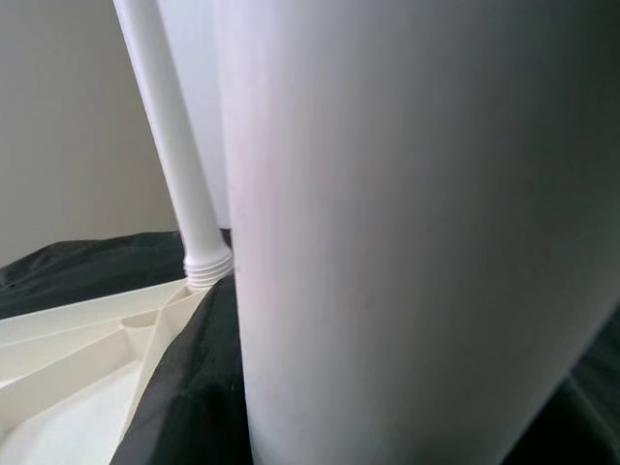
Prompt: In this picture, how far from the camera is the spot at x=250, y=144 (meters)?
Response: 0.053 meters

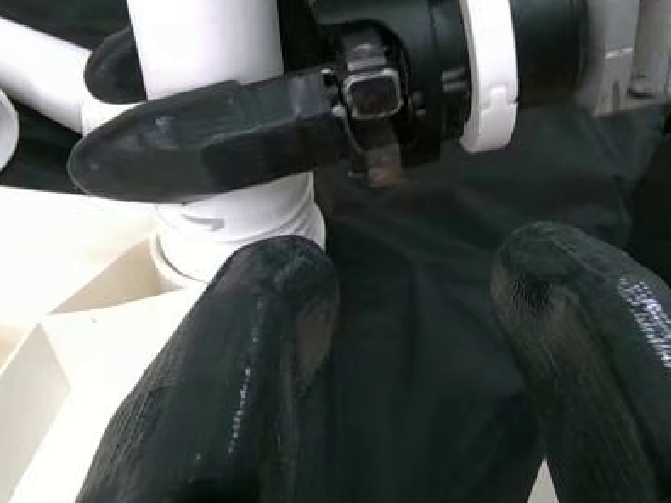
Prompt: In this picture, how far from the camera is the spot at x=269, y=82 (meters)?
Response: 0.161 meters

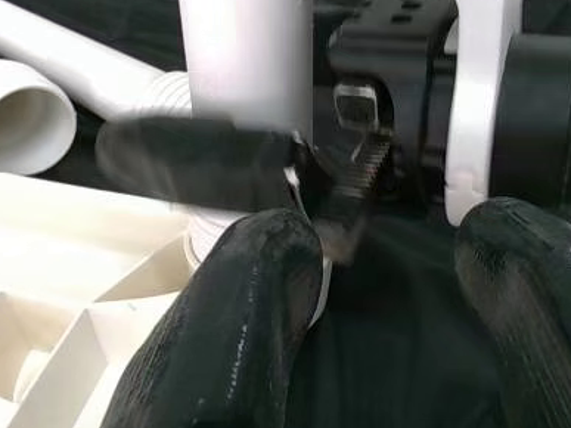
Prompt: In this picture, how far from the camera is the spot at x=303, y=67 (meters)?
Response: 0.157 meters

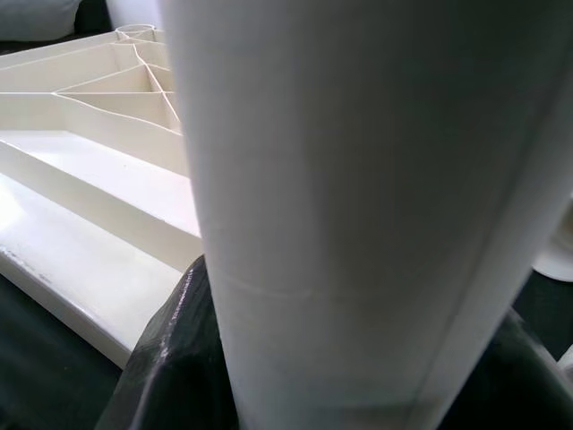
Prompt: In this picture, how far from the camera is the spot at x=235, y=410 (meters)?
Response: 0.062 meters

